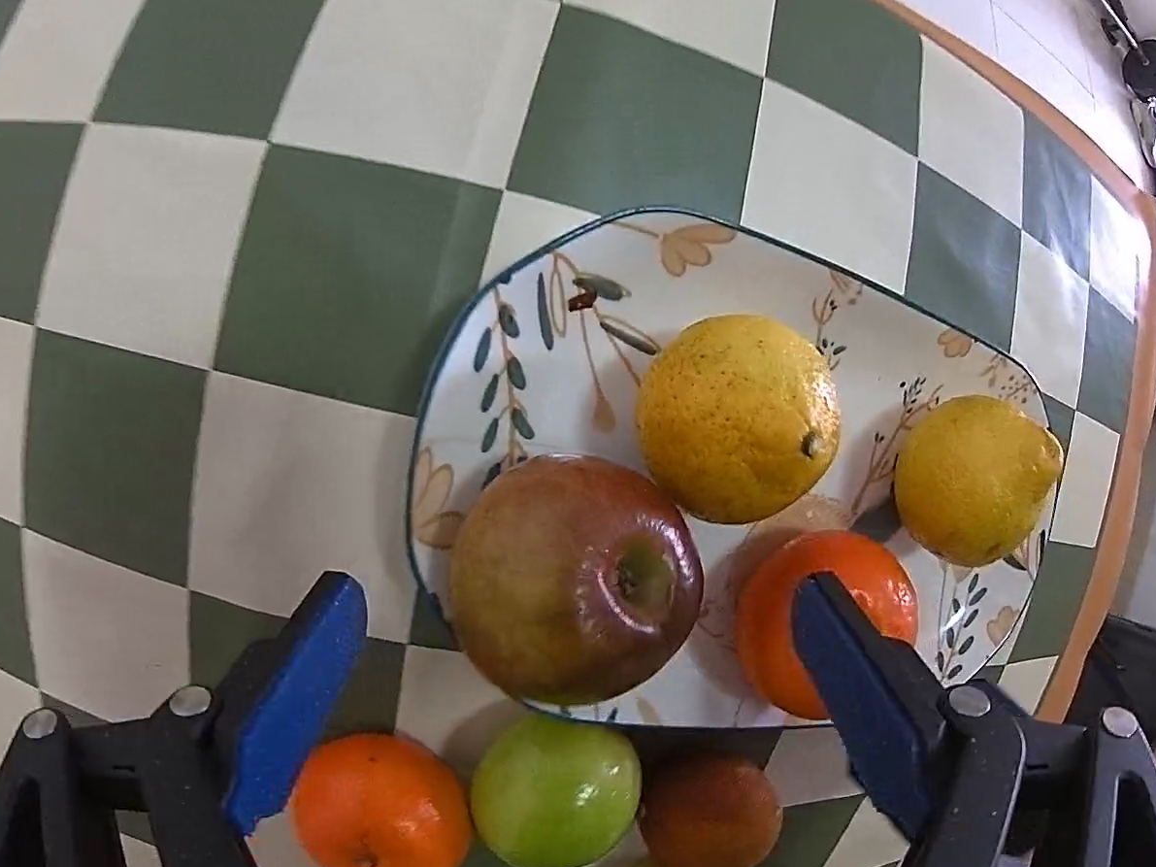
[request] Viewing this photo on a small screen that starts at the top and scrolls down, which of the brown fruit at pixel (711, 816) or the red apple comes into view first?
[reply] the red apple
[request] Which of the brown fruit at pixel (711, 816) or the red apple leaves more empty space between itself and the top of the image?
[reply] the brown fruit
